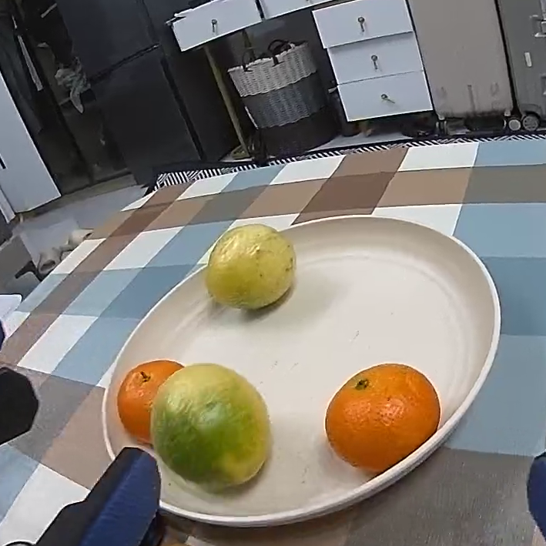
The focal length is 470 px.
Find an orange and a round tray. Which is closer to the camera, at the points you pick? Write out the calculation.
Orange: at (388, 409), depth ≈ 16.9 cm
Round tray: at (383, 291), depth ≈ 27.4 cm
Comparison: 16.9 < 27.4
Answer: orange
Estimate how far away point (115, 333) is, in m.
0.337
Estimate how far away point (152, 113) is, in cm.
207.3
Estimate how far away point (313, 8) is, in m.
1.591
